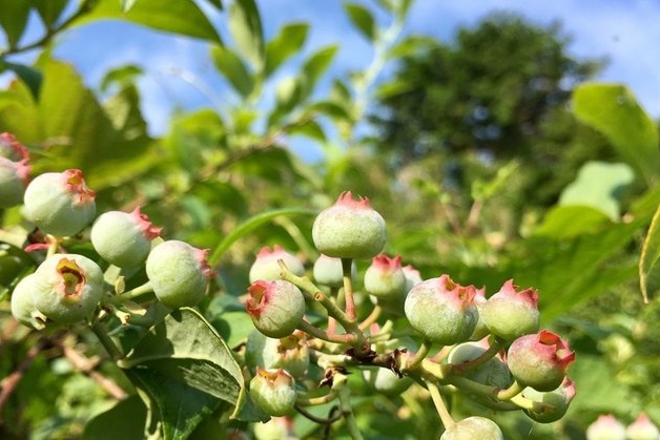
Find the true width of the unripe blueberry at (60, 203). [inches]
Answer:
0.4
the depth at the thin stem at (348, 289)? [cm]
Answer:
17.3
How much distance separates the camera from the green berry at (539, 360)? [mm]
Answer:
154
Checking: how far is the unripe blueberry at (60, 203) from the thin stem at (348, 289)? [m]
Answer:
0.043
